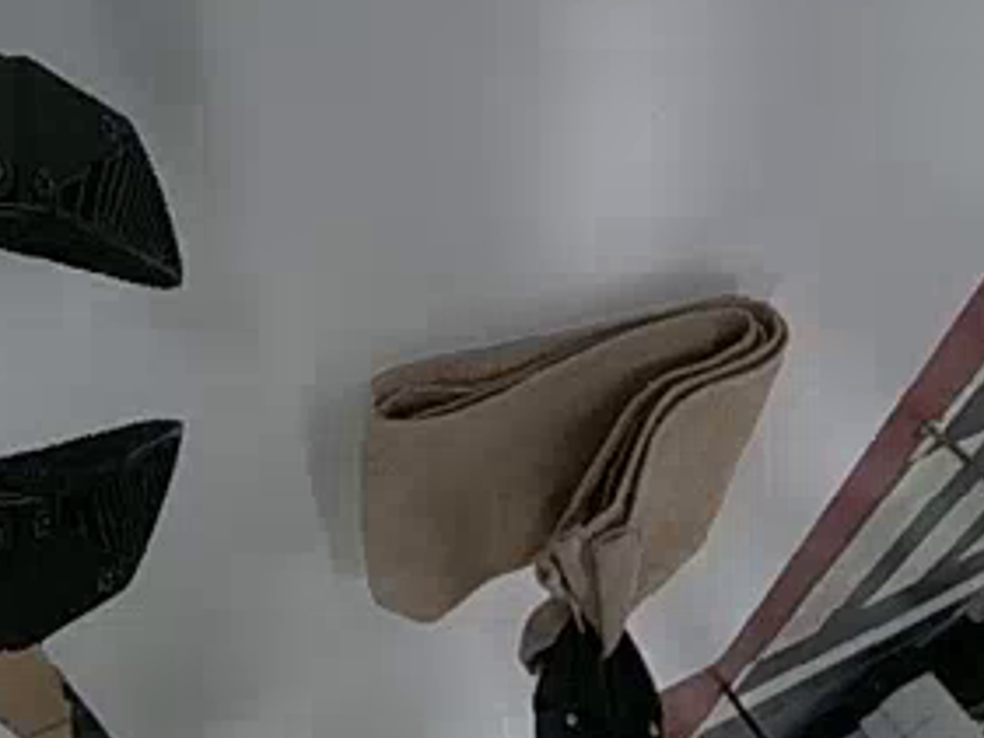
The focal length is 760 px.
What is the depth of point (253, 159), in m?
0.230
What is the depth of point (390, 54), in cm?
22.6
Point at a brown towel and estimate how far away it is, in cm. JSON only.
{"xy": [551, 452], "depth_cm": 38.0}
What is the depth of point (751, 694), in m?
5.674
